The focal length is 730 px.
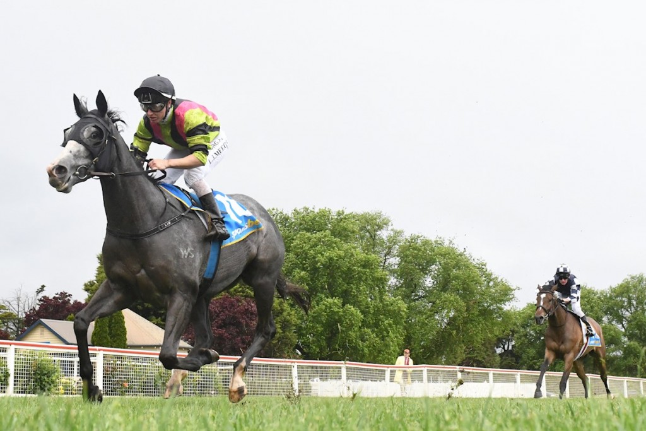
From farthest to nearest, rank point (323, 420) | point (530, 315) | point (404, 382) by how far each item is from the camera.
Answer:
point (530, 315)
point (404, 382)
point (323, 420)

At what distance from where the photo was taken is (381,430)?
105 inches

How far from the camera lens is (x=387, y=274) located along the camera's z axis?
4922 centimetres

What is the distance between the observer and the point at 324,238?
4703 centimetres

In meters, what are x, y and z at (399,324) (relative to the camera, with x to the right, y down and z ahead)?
(5.09, 7.27, 48.91)

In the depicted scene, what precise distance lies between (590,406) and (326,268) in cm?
4205

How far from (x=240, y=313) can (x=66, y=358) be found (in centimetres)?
2919

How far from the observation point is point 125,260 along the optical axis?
592 cm

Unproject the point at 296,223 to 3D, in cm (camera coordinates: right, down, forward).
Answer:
(-189, 53, 5150)

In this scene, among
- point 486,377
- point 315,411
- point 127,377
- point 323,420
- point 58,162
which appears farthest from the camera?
point 486,377

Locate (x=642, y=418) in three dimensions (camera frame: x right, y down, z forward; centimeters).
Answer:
(128, 81, 291)

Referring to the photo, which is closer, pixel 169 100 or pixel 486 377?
pixel 169 100

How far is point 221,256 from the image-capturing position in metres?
6.62

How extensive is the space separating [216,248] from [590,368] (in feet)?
220

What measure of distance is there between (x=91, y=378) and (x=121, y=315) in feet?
69.0

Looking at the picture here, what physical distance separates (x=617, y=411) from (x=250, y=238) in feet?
13.7

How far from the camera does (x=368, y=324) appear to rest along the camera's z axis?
47.2 meters

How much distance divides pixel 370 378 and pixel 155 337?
29.9 metres

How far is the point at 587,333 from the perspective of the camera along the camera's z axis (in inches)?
601

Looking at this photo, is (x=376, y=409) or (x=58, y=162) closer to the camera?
(x=376, y=409)

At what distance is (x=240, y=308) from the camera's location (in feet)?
139

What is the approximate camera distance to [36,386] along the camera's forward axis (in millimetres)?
12445

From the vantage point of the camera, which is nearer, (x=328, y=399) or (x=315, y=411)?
(x=315, y=411)
